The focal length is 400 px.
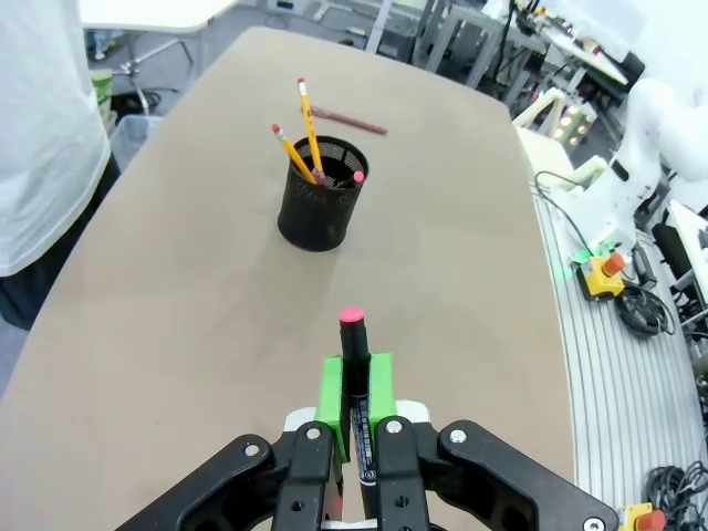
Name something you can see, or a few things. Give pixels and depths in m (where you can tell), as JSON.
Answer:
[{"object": "black mesh pen holder", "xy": [322, 206]}, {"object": "brownish-pink pen", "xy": [349, 121], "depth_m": 0.608}]

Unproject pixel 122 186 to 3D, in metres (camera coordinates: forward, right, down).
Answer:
(0.428, -0.288, -0.106)

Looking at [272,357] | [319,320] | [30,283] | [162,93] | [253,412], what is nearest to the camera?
[253,412]

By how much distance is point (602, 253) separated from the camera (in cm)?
79.8

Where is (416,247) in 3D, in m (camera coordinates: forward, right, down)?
(0.499, 0.075, -0.032)

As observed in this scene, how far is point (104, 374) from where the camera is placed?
0.311m

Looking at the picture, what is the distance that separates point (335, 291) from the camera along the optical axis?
43.1 cm

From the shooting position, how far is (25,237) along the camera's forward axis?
420mm

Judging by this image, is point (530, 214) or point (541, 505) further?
point (530, 214)

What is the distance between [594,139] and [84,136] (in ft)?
13.159

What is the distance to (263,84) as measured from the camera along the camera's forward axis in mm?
616

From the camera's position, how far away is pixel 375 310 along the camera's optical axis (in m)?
0.431

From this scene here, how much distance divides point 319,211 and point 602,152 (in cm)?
372.4

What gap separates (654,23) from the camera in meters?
2.464

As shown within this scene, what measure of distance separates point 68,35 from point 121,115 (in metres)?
1.769

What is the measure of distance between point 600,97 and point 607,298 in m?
3.552

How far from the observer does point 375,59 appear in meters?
0.775

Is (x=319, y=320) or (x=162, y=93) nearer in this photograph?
(x=319, y=320)
